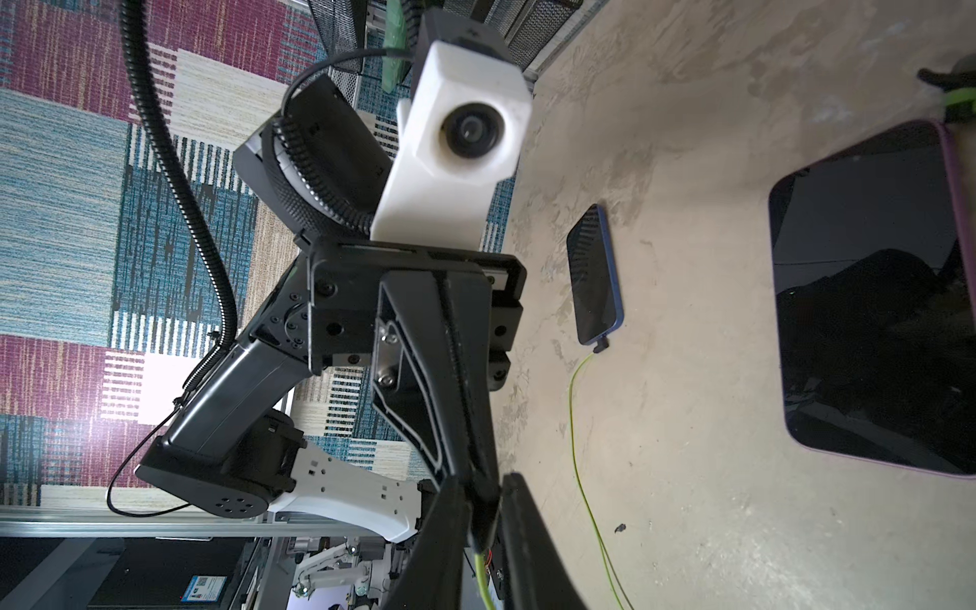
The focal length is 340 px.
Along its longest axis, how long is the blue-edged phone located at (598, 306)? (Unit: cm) 16.2 cm.
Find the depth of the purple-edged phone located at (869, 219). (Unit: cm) I'd estimate 17.2 cm.
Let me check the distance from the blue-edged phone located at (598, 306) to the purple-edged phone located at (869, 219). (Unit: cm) Roughly 22.2 cm in a straight line.
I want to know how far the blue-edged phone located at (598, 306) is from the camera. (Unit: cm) The camera is 37.9 cm from the blue-edged phone located at (598, 306).
